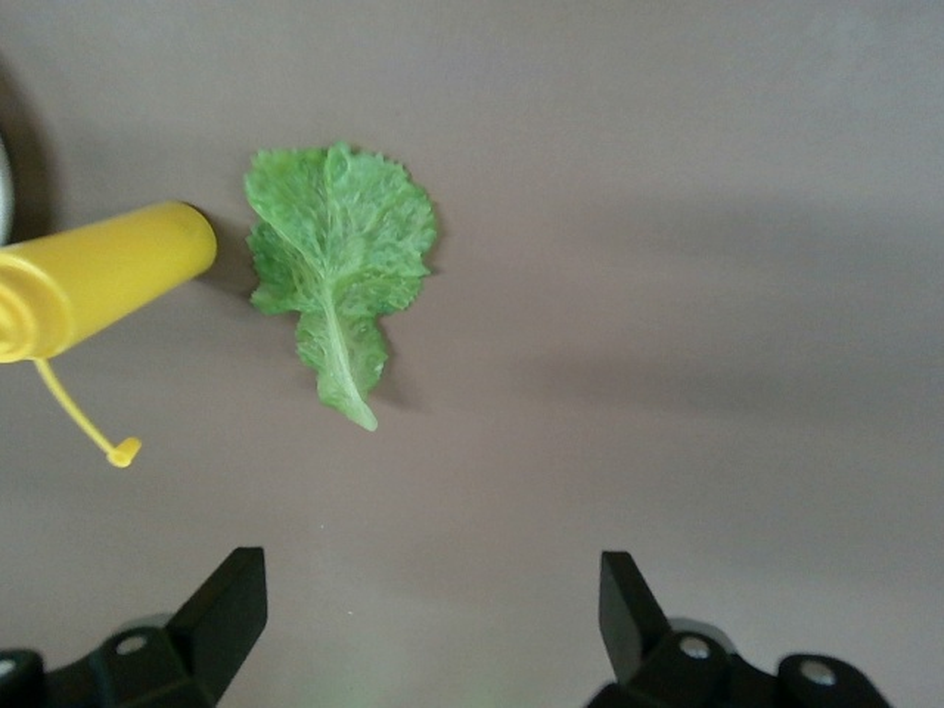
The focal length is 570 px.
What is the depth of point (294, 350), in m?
0.39
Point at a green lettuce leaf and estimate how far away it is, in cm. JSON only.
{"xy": [342, 236], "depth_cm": 33.7}
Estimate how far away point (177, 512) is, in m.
0.46
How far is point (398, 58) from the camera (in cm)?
31.2
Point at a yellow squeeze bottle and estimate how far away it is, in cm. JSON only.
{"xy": [70, 283], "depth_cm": 24.1}
